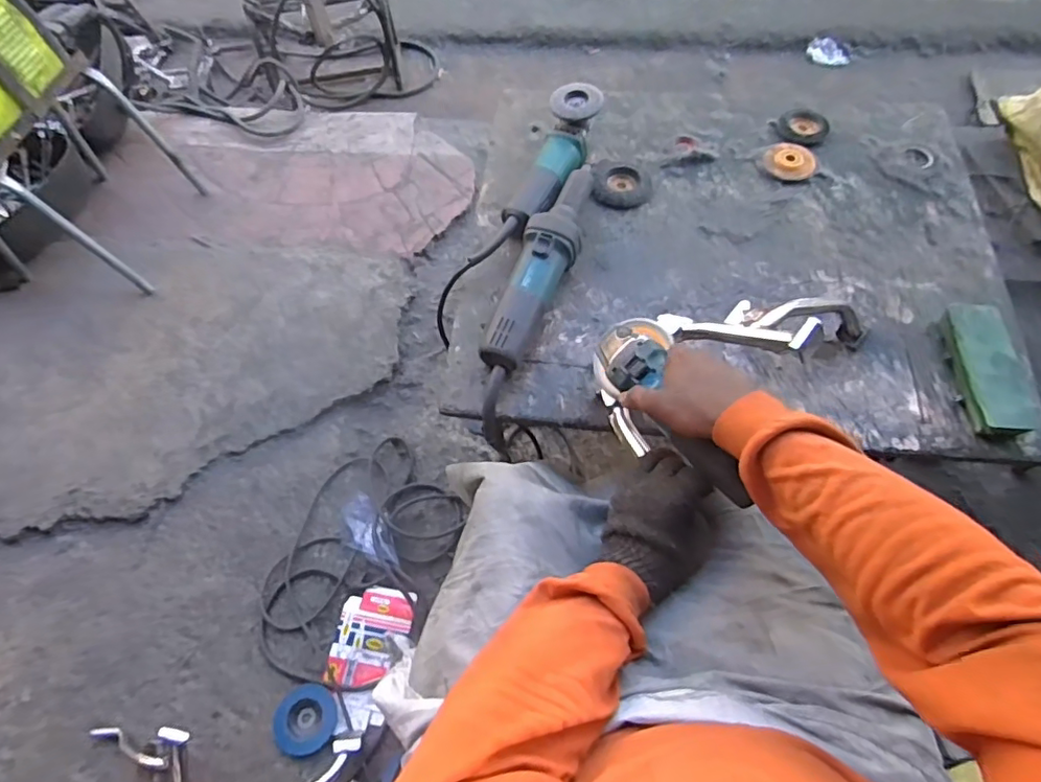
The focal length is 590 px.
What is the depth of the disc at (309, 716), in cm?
95.7
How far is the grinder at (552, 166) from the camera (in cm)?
91.9
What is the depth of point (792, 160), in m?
0.95
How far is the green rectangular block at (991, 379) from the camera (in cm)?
74.2
